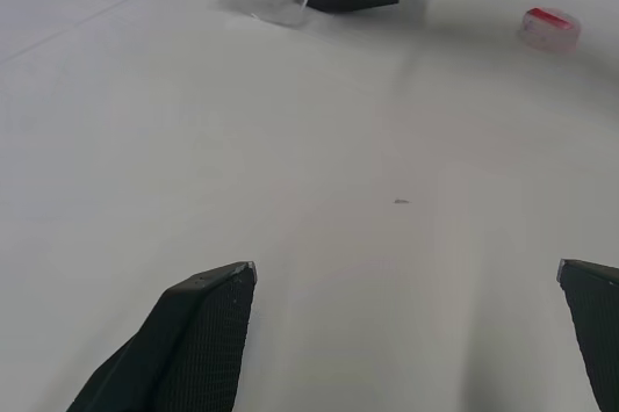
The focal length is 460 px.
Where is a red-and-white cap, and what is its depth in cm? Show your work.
Pixel: (548, 26)
Edges: (520, 25), (578, 36)
Size in pixels = √((578 − 520)² + (36 − 25)²) = 59 px
Physical size ≈ 4.0 cm
Depth = focal length × physical size / size in pixels = 460 × 4.0 / 59 = 31.2 cm
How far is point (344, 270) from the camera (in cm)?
16.9
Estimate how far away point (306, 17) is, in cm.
30.7
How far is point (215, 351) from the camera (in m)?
0.08
